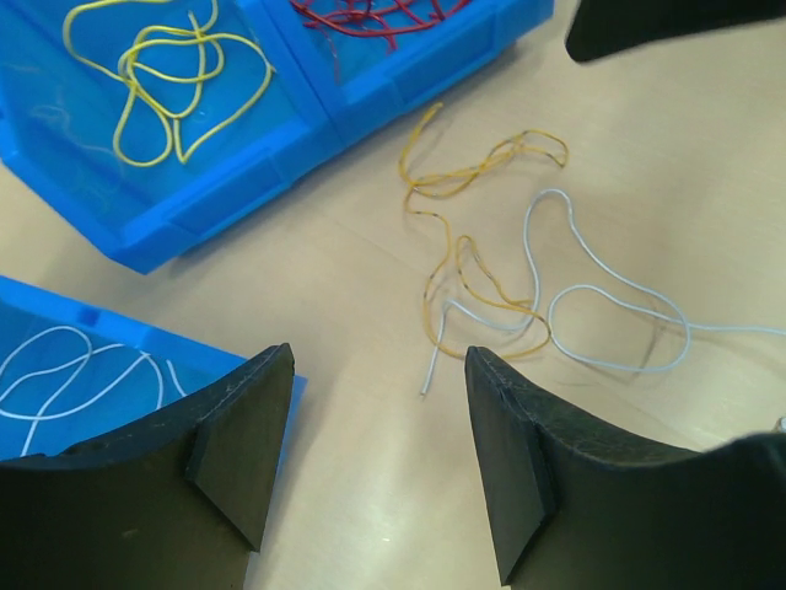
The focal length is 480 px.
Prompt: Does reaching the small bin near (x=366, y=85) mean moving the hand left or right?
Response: Left.

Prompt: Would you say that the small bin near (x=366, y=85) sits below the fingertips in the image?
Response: No.

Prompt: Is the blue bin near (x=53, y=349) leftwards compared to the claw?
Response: Yes.

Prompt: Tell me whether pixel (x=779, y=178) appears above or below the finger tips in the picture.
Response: Above.

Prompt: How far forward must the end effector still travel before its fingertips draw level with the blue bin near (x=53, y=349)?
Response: 0.10 m.

